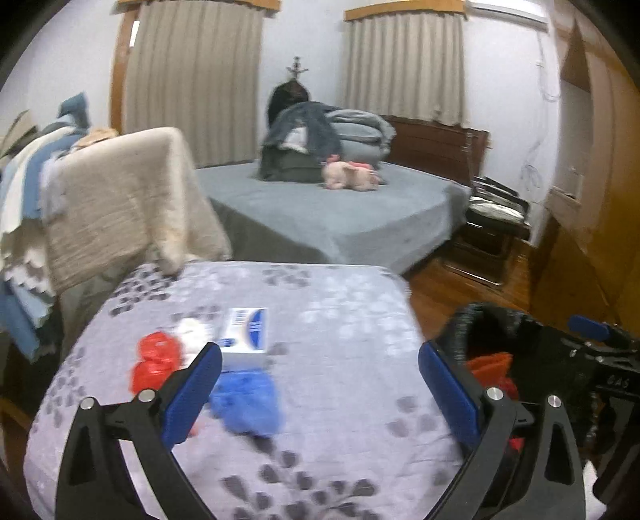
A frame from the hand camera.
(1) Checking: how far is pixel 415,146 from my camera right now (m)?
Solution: about 2.148 m
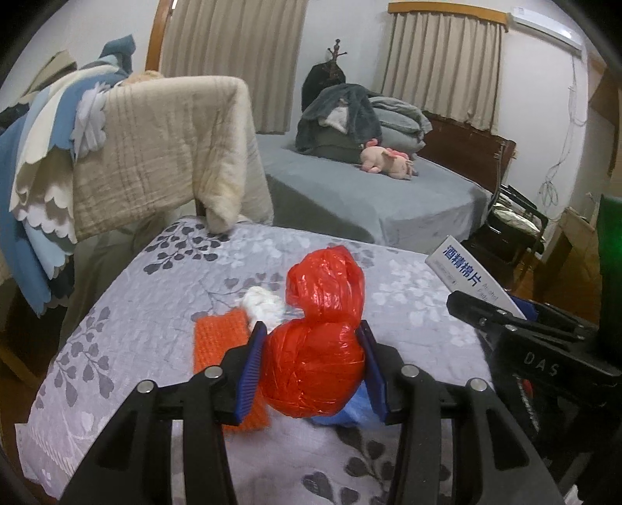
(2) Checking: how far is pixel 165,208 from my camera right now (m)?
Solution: about 0.410 m
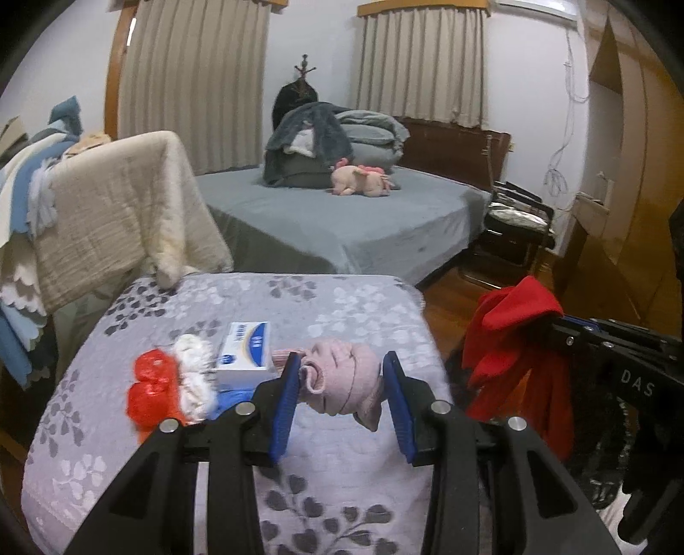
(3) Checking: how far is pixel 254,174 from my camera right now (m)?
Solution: about 1.719 m
